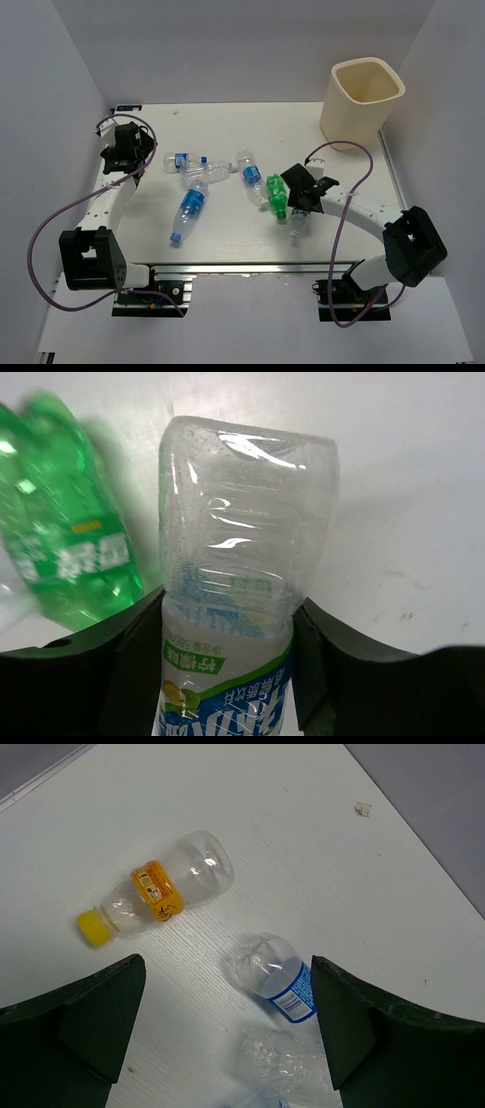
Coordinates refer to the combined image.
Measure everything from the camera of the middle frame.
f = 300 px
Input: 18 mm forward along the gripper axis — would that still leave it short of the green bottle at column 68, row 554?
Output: No.
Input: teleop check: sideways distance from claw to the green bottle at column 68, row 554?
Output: Around 7.6 cm left.
